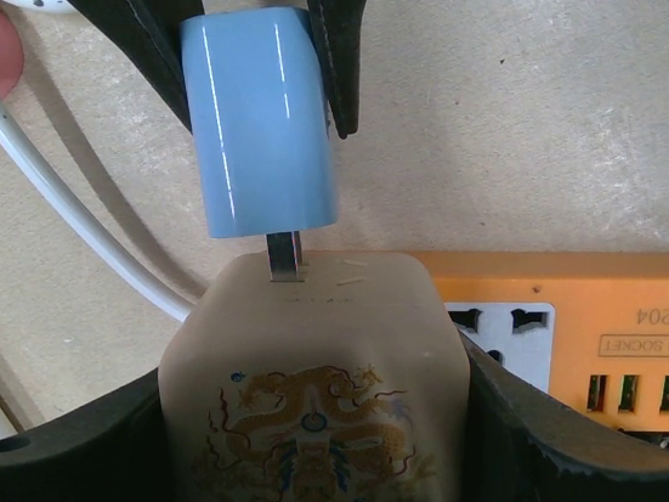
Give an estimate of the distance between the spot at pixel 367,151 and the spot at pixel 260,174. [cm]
7.5 centimetres
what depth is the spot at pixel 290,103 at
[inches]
3.9 inches
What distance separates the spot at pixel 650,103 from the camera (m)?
0.159 metres
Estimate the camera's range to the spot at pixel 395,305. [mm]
101 millimetres
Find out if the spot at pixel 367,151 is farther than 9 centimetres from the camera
yes
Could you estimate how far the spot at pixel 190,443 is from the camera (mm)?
93 millimetres
